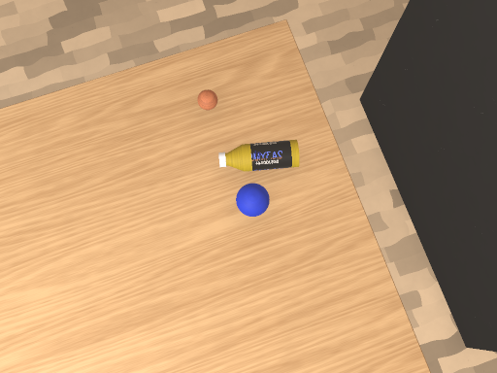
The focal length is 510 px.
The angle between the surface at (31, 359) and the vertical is 90°.
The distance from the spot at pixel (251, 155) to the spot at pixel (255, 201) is 3.8 inches.
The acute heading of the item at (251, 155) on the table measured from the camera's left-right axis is 5°.
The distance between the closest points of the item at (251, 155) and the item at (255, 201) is 1.1 inches.
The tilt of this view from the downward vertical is 14°.
